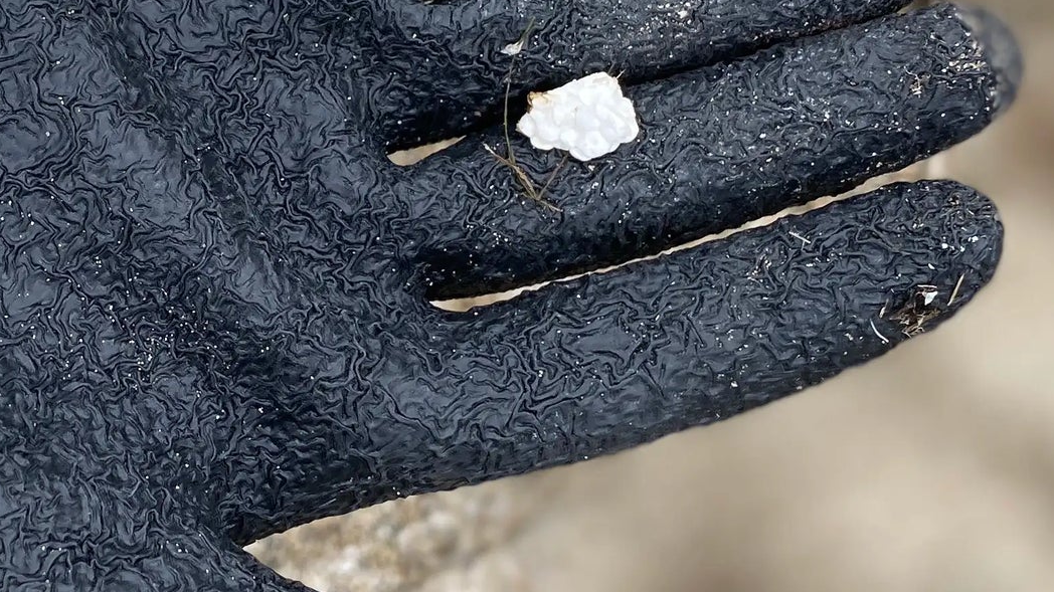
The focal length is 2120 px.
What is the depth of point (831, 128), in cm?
27.2
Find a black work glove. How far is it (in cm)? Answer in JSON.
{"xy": [249, 286], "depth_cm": 26.7}
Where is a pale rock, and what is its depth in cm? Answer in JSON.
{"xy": [581, 118], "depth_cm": 27.1}
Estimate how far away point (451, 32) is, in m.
0.273
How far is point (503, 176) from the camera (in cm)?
27.3
